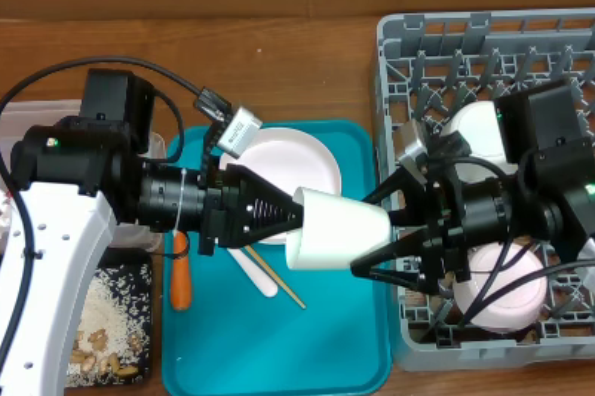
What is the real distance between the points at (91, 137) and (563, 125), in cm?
37.0
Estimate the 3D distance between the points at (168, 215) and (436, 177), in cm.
24.3
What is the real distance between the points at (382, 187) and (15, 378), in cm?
35.4
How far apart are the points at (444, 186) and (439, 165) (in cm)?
2.9
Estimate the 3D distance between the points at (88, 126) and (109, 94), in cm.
3.3
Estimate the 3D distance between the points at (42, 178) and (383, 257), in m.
0.276
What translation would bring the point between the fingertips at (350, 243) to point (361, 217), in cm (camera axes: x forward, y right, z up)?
2.4, 1.1, 2.6
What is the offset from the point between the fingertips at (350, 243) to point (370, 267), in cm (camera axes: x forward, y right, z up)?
-3.5, 1.5, -2.1
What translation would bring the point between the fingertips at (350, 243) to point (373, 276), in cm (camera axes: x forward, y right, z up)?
-2.7, 1.8, -2.9
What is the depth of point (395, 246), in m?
0.575
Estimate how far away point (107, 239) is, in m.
0.513
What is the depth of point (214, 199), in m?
0.566
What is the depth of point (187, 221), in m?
0.596
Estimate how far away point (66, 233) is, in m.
0.469
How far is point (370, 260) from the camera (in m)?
0.585
